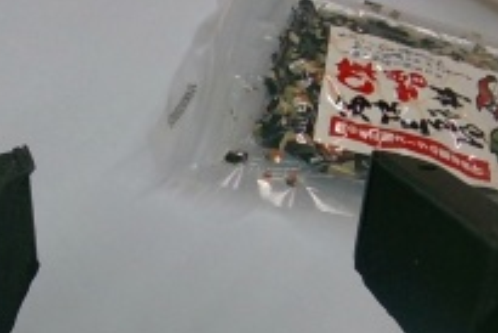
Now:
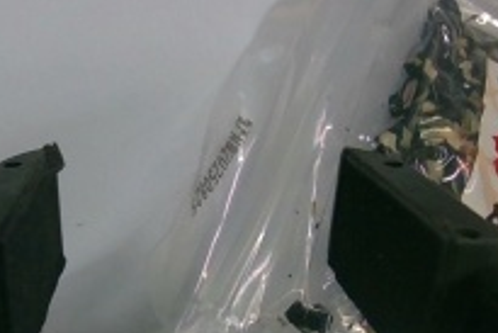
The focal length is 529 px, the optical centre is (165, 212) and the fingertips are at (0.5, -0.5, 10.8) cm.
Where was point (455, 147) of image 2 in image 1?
[311, 71]
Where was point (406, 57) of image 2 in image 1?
[280, 33]
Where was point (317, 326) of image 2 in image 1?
[240, 160]
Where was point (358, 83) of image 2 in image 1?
[253, 52]
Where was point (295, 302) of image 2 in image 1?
[228, 152]
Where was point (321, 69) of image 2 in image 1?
[231, 50]
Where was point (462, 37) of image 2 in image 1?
[316, 17]
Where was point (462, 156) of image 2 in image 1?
[315, 75]
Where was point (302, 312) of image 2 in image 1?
[232, 155]
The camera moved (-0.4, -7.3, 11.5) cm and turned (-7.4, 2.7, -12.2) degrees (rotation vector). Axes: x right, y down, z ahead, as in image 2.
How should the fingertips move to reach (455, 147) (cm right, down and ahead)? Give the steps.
Match in image 1: (311, 71)
Lens distortion: small
Corrected for the turn = (311, 71) rotated by (7.4, -2.7, 12.2) degrees = (324, 31)
Parallax in x = 324 - 455 = -131 px
Pixels from centre = 324 - 165 = 159 px
Depth = (focal length * move right - pixels from centre * move ahead) / parallax = (529 * (-0.4) - 159 * 11.5) / (-131) = (-211.6 - 1828.5) / (-131) = -2040.1 / (-131) = 15.6 cm
Right of the camera = (x - centre x) * depth / focal length = (455 - 165) * 15.6 / 529 = 8.6 cm
Down from the camera = (y - centre y) * depth / focal length = (147 - 212) * 15.6 / 529 = -1.9 cm
Offset = (right, down, depth) - fingertips = (8.6, -1.9, 15.6) - (0.5, -0.5, 10.8) = (8.1, -1.4, 4.8) cm
Between the fingers? no
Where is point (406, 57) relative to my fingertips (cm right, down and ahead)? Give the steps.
Match in image 1: (280, 33)
Lens distortion: small
Corrected for the turn = (280, 33) rotated by (7.4, -2.7, 12.2) degrees = (303, -16)
Parallax in x = 303 - 406 = -103 px
Pixels from centre = 303 - 165 = 138 px
Depth = (focal length * move right - pixels from centre * move ahead) / parallax = (529 * (-0.4) - 138 * 11.5) / (-103) = (-211.6 - 1587) / (-103) = -1798.6 / (-103) = 17.5 cm
Right of the camera = (x - centre x) * depth / focal length = (406 - 165) * 17.5 / 529 = 8.0 cm
Down from the camera = (y - centre y) * depth / focal length = (57 - 212) * 17.5 / 529 = -5.1 cm
Offset = (right, down, depth) - fingertips = (8.0, -5.1, 17.5) - (0.5, -0.5, 10.8) = (7.5, -4.6, 6.7) cm
Between the fingers? no
